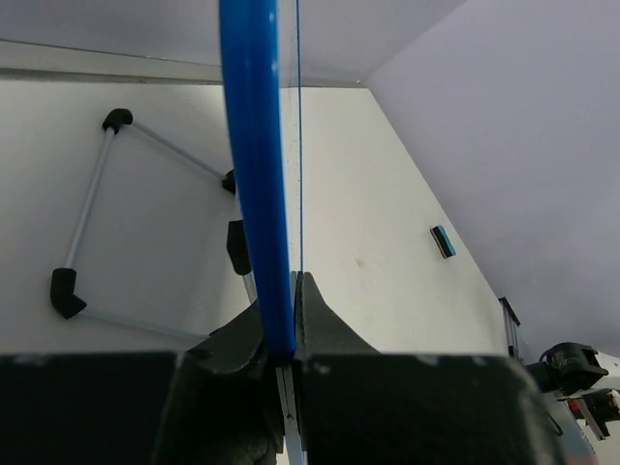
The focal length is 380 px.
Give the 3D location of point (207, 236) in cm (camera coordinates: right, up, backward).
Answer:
(-7.8, 0.0, -29.6)

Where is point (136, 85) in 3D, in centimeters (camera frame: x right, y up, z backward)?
(-14.4, 12.6, -31.5)

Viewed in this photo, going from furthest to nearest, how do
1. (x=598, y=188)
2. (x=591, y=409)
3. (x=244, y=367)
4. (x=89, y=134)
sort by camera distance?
(x=591, y=409), (x=598, y=188), (x=89, y=134), (x=244, y=367)

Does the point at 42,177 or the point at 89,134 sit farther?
the point at 89,134

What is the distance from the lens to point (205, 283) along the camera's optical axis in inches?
10.77

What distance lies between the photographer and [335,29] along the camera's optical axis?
23.56 inches

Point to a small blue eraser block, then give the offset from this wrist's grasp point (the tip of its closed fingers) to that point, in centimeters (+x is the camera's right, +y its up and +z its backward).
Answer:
[443, 240], offset (29.2, 0.9, -66.0)

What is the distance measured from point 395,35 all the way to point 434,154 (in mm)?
337

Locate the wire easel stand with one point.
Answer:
(92,208)

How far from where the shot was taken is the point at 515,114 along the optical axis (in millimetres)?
931

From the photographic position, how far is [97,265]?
0.22 m

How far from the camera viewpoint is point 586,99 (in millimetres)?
867

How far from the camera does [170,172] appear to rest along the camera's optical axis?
0.974ft

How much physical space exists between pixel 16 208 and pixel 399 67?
0.99 metres

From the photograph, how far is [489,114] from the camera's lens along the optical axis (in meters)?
0.95

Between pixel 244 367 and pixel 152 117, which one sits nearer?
pixel 244 367

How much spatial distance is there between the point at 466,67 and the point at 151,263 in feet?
3.15

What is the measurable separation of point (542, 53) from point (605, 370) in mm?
697

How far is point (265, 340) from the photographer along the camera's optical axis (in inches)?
3.08
